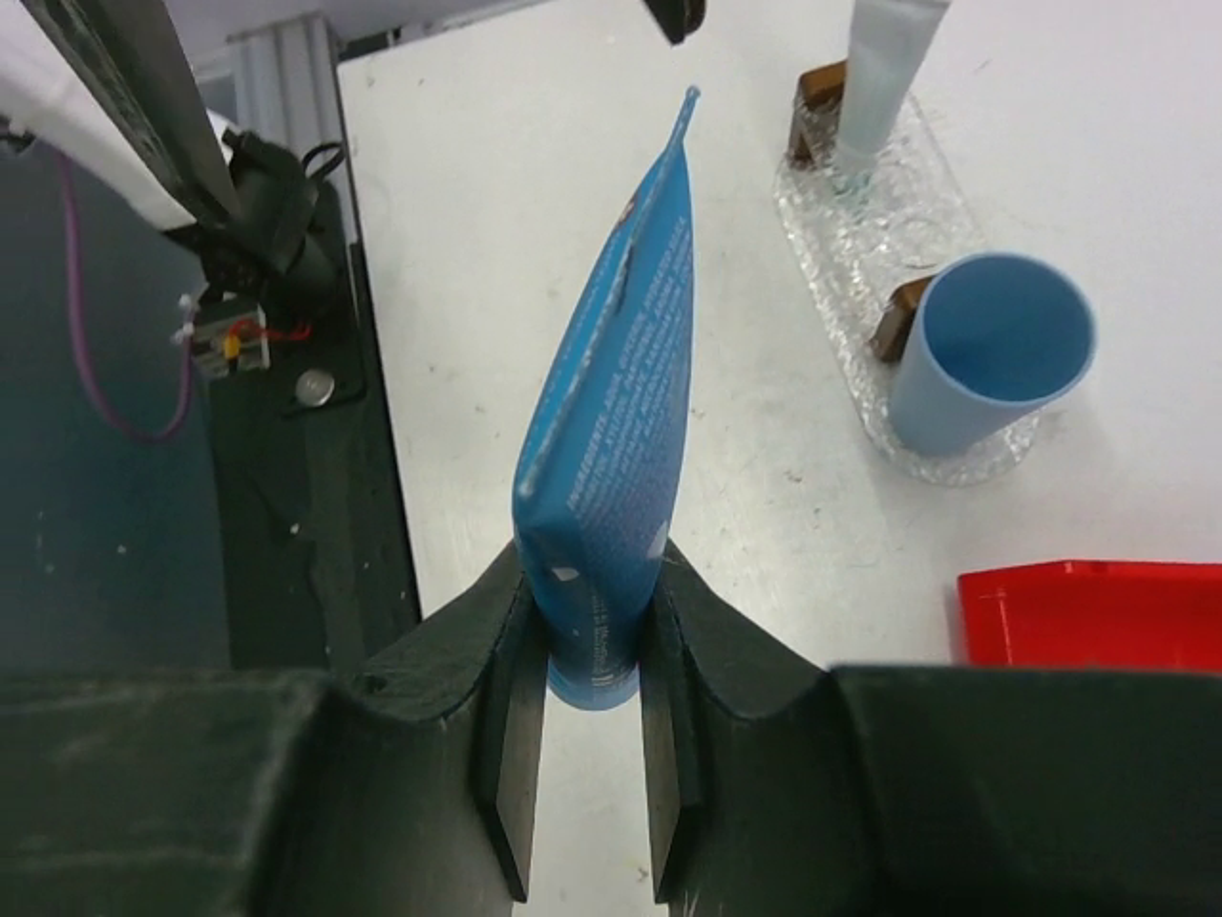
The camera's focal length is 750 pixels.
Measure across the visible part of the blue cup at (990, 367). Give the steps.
Physical span ≈ 8.5 cm
Endpoints: (939, 275), (1019, 417)
Span in pixels = sqrt((1019 - 939)^2 + (417 - 275)^2) = 163 px
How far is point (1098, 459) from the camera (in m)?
0.483
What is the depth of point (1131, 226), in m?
0.528
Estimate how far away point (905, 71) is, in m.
0.435
